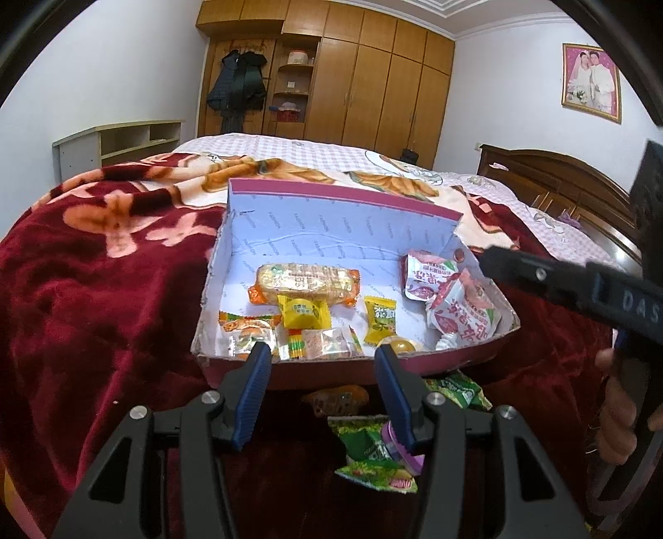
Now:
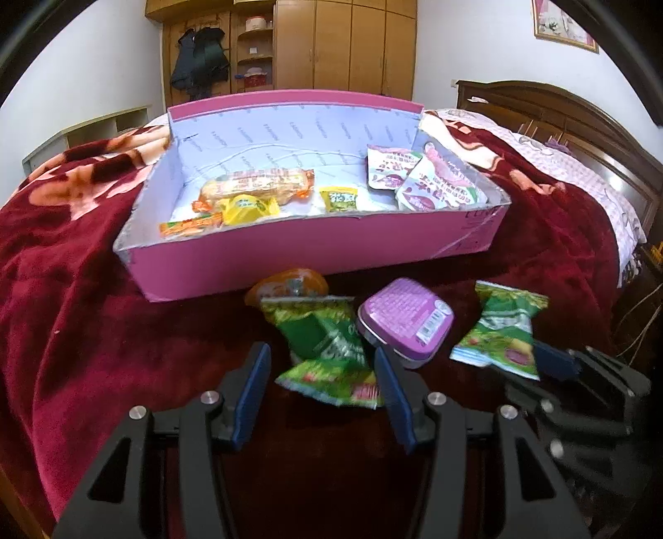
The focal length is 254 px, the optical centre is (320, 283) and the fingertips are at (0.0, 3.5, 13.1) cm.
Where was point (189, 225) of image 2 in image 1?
[251, 324]
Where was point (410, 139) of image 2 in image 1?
[443, 242]
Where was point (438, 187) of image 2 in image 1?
[464, 311]
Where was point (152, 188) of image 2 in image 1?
[215, 275]
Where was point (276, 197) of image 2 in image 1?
[327, 300]
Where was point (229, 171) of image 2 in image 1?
[280, 256]
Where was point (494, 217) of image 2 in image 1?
[503, 340]
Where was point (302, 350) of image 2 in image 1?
[355, 454]
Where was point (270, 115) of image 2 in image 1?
[327, 208]
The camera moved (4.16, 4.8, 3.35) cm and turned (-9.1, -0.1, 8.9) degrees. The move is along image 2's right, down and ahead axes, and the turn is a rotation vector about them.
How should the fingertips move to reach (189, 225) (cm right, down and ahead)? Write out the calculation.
In image 1: (251, 324)
Lens distortion: too large to triangulate
Estimated depth: about 15.3 cm
Right of the camera: about -8.9 cm
Down from the camera: about -3.9 cm
From the fingertips = (right, down, depth) - fingertips = (-8.9, -3.9, 15.3) - (0.0, 3.5, 13.1) = (-8.9, -7.4, 2.2) cm
Between the fingers? no
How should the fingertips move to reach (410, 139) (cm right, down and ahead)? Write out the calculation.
In image 1: (443, 242)
Lens distortion: too large to triangulate
Estimated depth: about 25.9 cm
Right of the camera: about 10.9 cm
Down from the camera: about -17.4 cm
From the fingertips = (right, down, depth) - fingertips = (10.9, -17.4, 25.9) - (0.0, 3.5, 13.1) = (10.9, -20.9, 12.8) cm
Between the fingers? no
